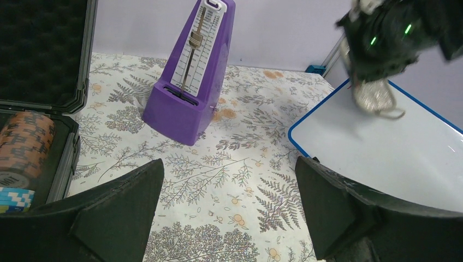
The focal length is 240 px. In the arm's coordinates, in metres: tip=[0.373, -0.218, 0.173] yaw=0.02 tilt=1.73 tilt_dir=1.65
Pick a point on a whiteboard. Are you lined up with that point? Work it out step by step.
Whiteboard: pixel (399, 155)
Spot straight below the gripper: (176, 258)
Error right in the picture ≈ 0.322 m
Error up in the picture ≈ 0.170 m
Picture right, in the arm's axes = (cos(yaw), sin(yaw)) = (cos(0.02), sin(0.02)) = (1.000, 0.020)
Picture up, in the arm's axes = (-sin(yaw), cos(yaw)) = (-0.020, 1.000)
Move = error right · picture right + error up · picture up = 0.322 · (1.000, 0.020) + 0.170 · (-0.020, 1.000) = (0.319, 0.176) m
New position = tip + move = (0.373, -0.218) + (0.319, 0.176) = (0.692, -0.042) m
Length of the move = √(0.319² + 0.176²) = 0.364 m
Lined up (within 0.02 m)? 0.364 ≥ 0.02, so no
